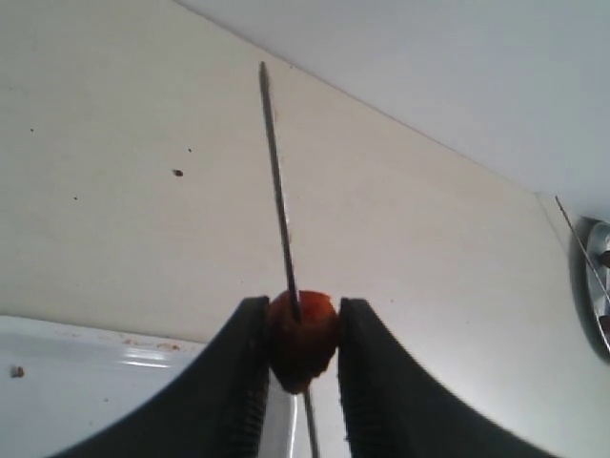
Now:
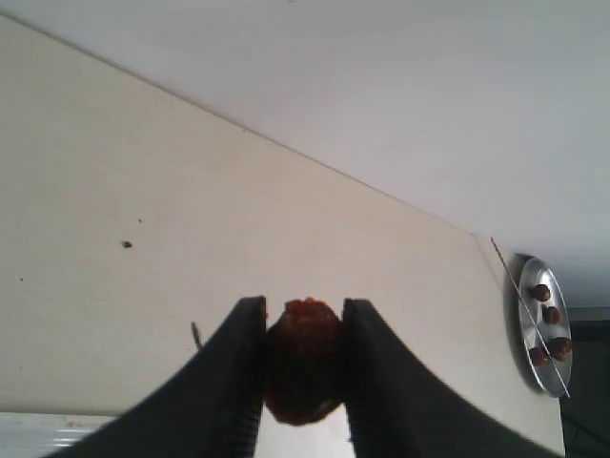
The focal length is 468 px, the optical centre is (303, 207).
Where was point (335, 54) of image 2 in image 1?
out of view
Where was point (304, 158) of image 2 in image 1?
[354, 101]
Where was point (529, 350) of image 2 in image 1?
[599, 317]
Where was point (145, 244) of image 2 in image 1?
[194, 175]
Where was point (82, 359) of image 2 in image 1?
[137, 281]
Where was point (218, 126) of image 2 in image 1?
[266, 62]
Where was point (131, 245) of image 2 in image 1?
[182, 174]
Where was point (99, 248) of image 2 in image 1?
[151, 175]
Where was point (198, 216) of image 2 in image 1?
[247, 151]
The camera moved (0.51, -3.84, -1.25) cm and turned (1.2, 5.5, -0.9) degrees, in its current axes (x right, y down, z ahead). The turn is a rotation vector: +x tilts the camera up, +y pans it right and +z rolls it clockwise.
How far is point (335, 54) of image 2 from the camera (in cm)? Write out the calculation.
In image 1: out of view, so can't triangulate
Depth ≈ 28.8 cm
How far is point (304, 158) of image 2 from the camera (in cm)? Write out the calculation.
In image 1: (354, 101)
Lens distortion: small
Corrected for the turn = (354, 101) rotated by (-1.2, -5.5, 0.9) degrees = (310, 112)
Shift in y = 112 − 158 = -46 px
Pixels from centre = 112 − 207 = -95 px
Depth = (focal length × move down − pixels from centre × move ahead) ÷ shift = (468 × (-3.84) − (-95) × (-1.25)) ÷ (-46) = (-1797.12 − 118.75) ÷ (-46) = -1915.87 ÷ (-46) = 41.6 cm
